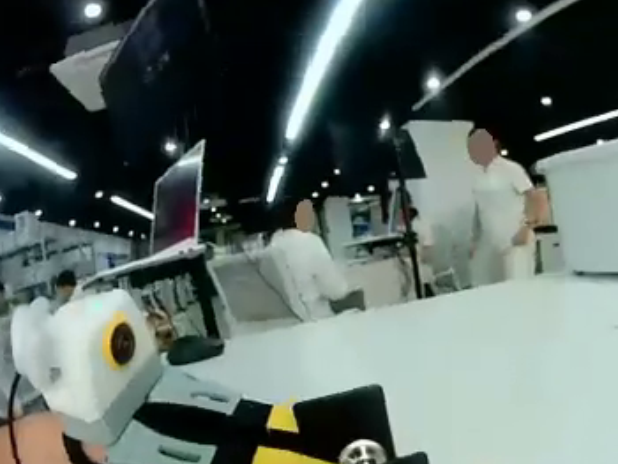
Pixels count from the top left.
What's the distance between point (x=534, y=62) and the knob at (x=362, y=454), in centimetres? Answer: My estimate is 460.9 centimetres.
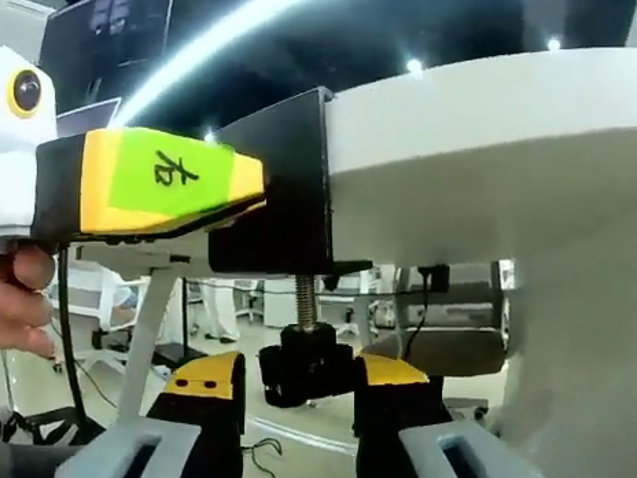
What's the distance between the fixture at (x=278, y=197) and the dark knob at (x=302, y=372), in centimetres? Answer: My estimate is 6.3 centimetres.
